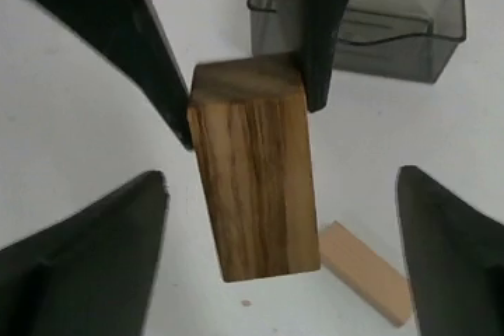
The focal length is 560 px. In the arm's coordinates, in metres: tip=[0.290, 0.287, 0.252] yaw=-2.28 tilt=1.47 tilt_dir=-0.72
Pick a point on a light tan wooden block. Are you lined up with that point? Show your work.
Light tan wooden block: at (346, 255)
Where the gripper would land if lowered vertically: (280, 187)
Offset right in the image ≈ 0.053 m
Offset up in the image ≈ 0.053 m (as if seen from straight overhead; perspective puts the point's pixel below the landing spot)
Image right, in the arm's axes = (cos(yaw), sin(yaw)) = (cos(-2.28), sin(-2.28)) = (-0.651, -0.759)
Image up, in the arm's axes = (-sin(yaw), cos(yaw)) = (0.759, -0.651)
Move = offset right × image right + offset up × image up = 0.053 × (-0.651, -0.759) + 0.053 × (0.759, -0.651) = (0.006, -0.075) m
Goal = tip + move = (0.290, 0.287) + (0.006, -0.075) = (0.296, 0.212) m
Length of the move = √(0.006² + (-0.075)²) = 0.075 m
Lined up (within 0.02 m)? 0.075 ≥ 0.02, so no
